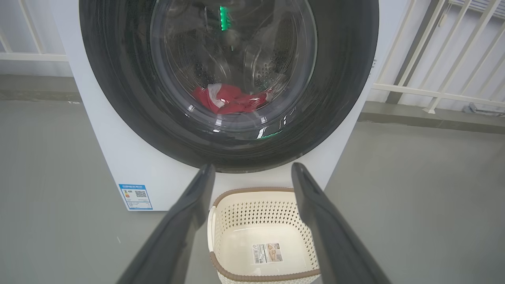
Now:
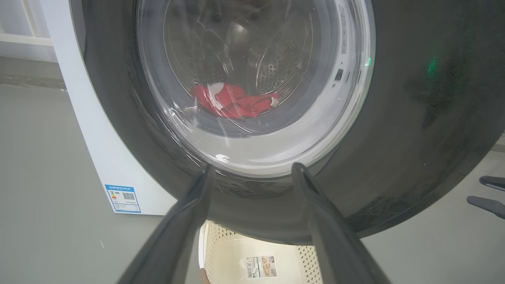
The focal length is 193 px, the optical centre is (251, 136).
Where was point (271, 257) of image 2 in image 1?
[276, 244]
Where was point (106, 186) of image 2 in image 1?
[120, 185]
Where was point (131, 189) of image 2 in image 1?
[143, 187]
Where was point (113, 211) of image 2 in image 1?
[127, 209]
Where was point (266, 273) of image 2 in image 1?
[272, 258]
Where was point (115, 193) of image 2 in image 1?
[128, 192]
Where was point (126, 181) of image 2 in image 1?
[138, 180]
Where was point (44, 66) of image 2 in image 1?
[51, 80]
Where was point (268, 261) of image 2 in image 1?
[274, 248]
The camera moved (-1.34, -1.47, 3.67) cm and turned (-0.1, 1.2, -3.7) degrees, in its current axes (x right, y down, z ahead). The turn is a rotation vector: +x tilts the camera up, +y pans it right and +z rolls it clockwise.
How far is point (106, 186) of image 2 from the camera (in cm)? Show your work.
Match in image 1: (120, 185)
Lens distortion: small
With the camera's turn undone = (120, 185) rotated by (0.1, -1.2, 3.7) degrees = (111, 177)
Disparity in y = 177 - 186 = -9 px, too small to triangulate
Estimated depth: about 47.1 cm
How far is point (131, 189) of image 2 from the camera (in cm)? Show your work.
Match in image 1: (143, 187)
Lens distortion: small
With the camera's turn undone = (143, 187) rotated by (0.1, -1.2, 3.7) degrees = (135, 180)
Disparity in y = 180 - 189 = -9 px, too small to triangulate
Estimated depth: about 48.2 cm
